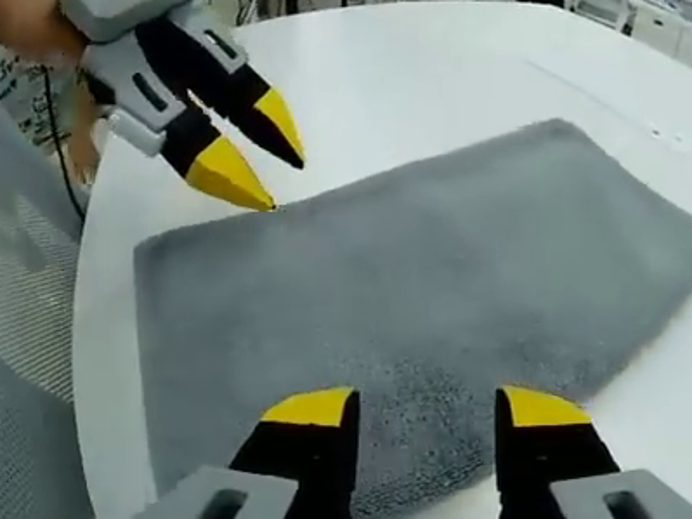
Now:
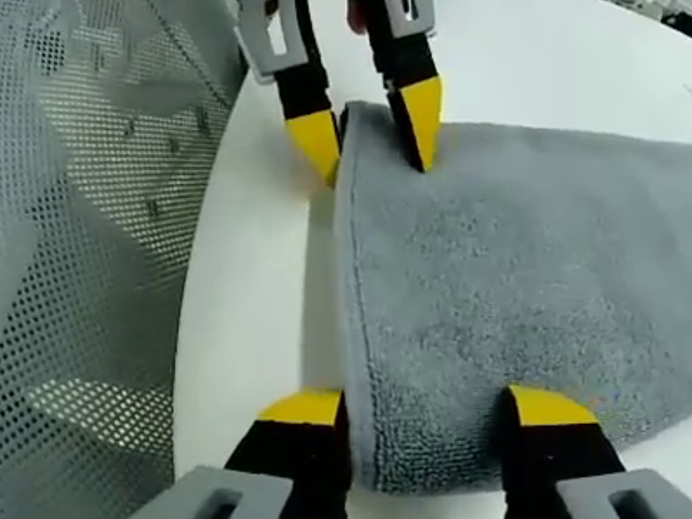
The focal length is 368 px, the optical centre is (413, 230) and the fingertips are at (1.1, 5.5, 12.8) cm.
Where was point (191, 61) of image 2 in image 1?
[39, 228]
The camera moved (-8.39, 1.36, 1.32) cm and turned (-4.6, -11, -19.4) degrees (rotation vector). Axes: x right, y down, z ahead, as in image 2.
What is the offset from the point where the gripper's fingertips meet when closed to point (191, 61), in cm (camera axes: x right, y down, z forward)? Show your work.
Same point in image 1: (39, 228)
Lens distortion: too large to triangulate
Estimated depth ≈ 21.6 cm
Right of the camera ≈ -16.6 cm
Down from the camera ≈ -12.6 cm
Offset = (right, down, depth) − fingertips = (-16.6, -12.6, 21.6) − (1.1, 5.5, 12.8) = (-17.7, -18.1, 8.8) cm
Between the fingers? no
